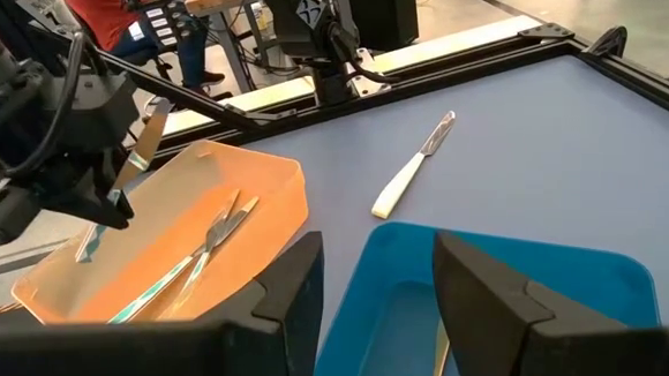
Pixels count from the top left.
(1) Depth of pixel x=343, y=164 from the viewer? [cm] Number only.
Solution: 50.7
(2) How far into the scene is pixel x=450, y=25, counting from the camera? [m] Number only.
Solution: 2.892
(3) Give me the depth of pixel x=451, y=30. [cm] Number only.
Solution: 283.2
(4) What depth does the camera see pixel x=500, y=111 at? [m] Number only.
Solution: 0.519
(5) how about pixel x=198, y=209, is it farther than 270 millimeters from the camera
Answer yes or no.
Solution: yes
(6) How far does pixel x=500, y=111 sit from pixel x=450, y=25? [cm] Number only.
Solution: 272.4
